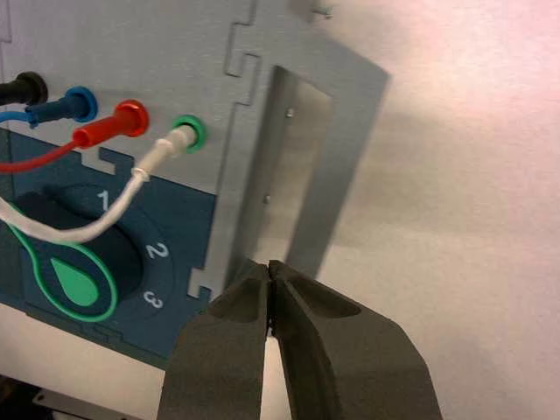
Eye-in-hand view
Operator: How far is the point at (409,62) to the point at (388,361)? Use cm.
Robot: About 17 centimeters.
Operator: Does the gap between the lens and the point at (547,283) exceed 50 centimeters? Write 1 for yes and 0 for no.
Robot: 0
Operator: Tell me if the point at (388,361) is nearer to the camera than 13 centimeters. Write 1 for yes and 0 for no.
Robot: 1
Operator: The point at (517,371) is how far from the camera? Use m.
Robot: About 0.26 meters.
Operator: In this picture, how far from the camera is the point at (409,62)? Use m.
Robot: About 0.19 meters.
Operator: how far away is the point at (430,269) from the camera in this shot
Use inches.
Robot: About 9 inches.
